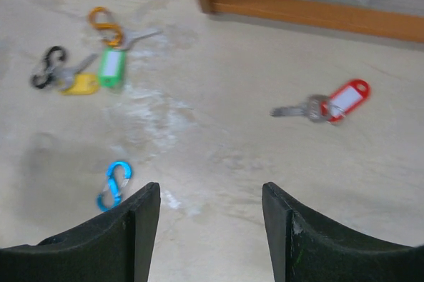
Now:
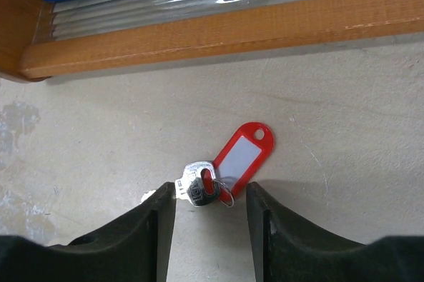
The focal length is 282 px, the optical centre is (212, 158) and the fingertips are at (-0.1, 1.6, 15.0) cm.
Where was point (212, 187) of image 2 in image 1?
[326, 111]
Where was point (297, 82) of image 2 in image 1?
[391, 63]
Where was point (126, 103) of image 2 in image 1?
[273, 47]
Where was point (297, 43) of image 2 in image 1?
[408, 39]
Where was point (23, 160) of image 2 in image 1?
[176, 67]
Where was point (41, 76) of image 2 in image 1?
[223, 11]
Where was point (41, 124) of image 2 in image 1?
[198, 45]
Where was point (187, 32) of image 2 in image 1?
[343, 13]
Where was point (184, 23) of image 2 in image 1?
[343, 7]
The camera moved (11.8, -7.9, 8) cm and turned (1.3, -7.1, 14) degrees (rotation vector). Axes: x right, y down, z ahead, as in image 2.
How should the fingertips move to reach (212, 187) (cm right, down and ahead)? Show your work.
In image 1: (326, 111)
Lens distortion: small
Without the rotation = (326, 111) rotated by (-1.3, 7.1, -14) degrees = (353, 83)
Shift in x = 353 - 212 = 141 px
Pixels from centre = 353 - 212 = 141 px
Depth = (focal length * move right - pixels from centre * move ahead) / shift = (282 * 11.8 - 141 * 8) / 141 = (3327.6 - 1128) / 141 = 2199.6 / 141 = 15.6 cm
Right of the camera = (x - centre x) * depth / focal length = (212 - 212) * 15.6 / 282 = 0.0 cm
Down from the camera = (y - centre y) * depth / focal length = (187 - 158) * 15.6 / 282 = 1.6 cm
From the fingertips = (right, down, depth) - fingertips = (0.0, 1.6, 15.6) - (-0.1, 1.6, 15.0) = (0.1, 0.0, 0.6) cm
If I closed now, would that point be between the fingertips? yes
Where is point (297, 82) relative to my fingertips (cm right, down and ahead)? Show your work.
In image 1: (391, 63)
Lens distortion: small
Without the rotation = (391, 63) rotated by (-1.3, 7.1, -14) degrees = (411, 14)
Shift in x = 411 - 297 = 114 px
Pixels from centre = 411 - 212 = 199 px
Depth = (focal length * move right - pixels from centre * move ahead) / shift = (282 * 11.8 - 199 * 8) / 114 = (3327.6 - 1592) / 114 = 1735.6 / 114 = 15.2 cm
Right of the camera = (x - centre x) * depth / focal length = (297 - 212) * 15.2 / 282 = 4.6 cm
Down from the camera = (y - centre y) * depth / focal length = (82 - 158) * 15.2 / 282 = -4.1 cm
From the fingertips = (right, down, depth) - fingertips = (4.6, -4.1, 15.2) - (-0.1, 1.6, 15.0) = (4.7, -5.7, 0.2) cm
If I closed now, would that point be between the fingertips? no
